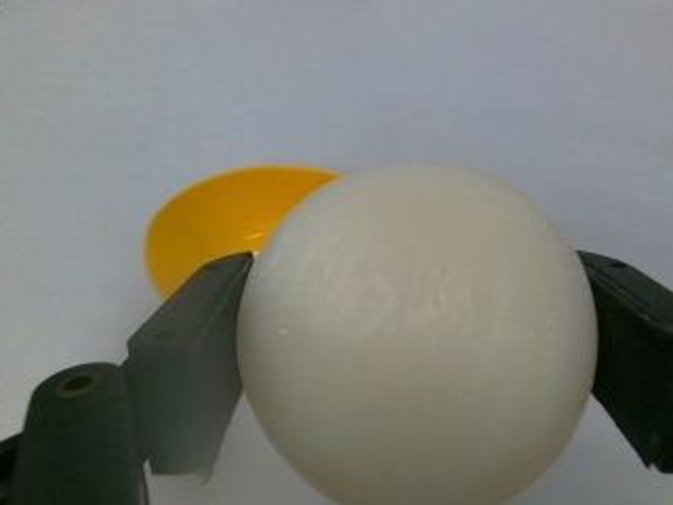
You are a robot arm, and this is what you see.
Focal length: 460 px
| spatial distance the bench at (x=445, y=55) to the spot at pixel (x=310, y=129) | Not in the image |
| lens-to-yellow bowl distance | 8 in |
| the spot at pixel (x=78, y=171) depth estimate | 12 in |
